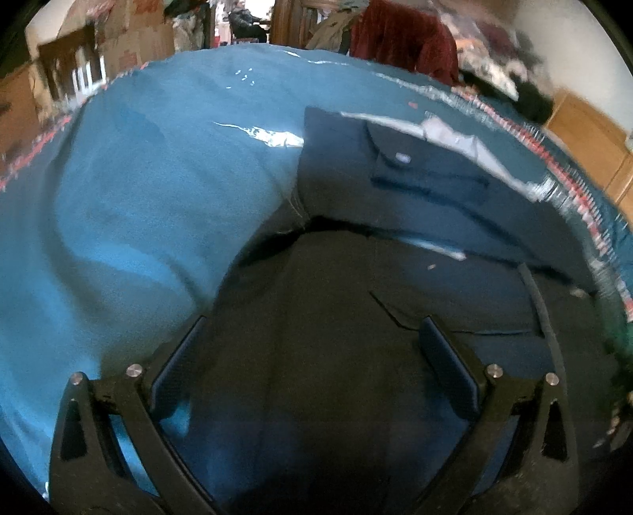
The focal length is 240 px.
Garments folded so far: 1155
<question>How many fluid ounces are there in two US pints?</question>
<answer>There are 32 US fluid ounces in two US pints.</answer>
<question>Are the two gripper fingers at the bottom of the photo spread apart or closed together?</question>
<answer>The gripper fingers are spread apart.</answer>
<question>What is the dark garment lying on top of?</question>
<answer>A blue cloth</answer>
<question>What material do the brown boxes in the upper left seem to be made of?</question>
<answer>Cardboard</answer>
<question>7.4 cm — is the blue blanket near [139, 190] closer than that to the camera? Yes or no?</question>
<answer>No.</answer>
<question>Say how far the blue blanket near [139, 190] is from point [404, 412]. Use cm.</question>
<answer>20.6 cm.</answer>
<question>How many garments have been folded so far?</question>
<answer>1155 garments</answer>
